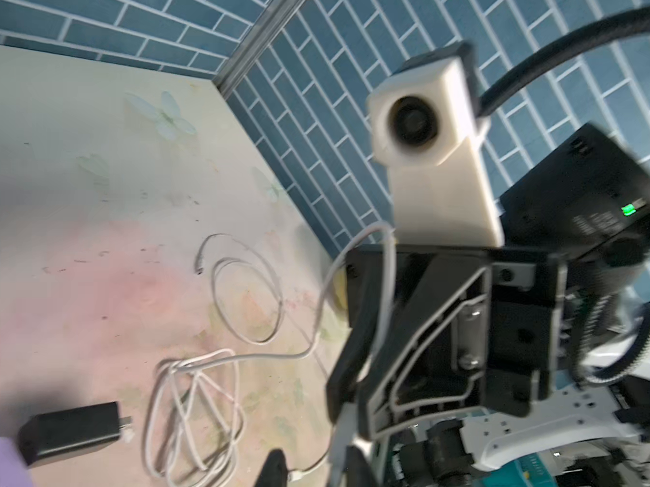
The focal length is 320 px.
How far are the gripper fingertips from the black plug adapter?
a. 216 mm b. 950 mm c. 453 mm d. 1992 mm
a. 216 mm

